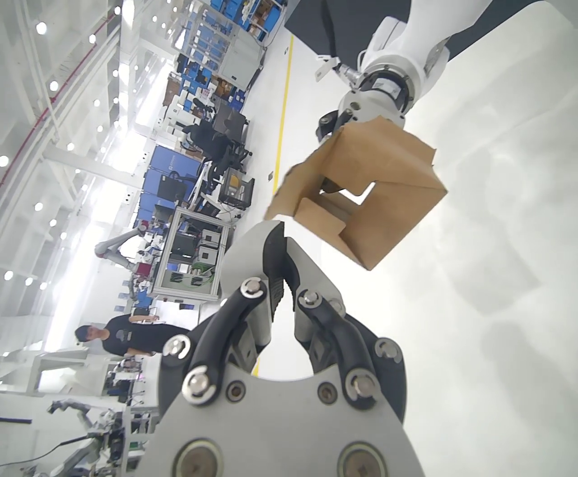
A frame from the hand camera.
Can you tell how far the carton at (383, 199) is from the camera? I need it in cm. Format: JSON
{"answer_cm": 16.0}
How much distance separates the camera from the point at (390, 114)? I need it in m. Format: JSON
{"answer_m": 0.230}
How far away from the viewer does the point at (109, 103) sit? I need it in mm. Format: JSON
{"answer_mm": 6278}
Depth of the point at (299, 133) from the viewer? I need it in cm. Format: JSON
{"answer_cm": 242.2}
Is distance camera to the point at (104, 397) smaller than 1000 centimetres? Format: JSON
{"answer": true}
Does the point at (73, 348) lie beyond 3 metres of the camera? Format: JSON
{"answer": true}
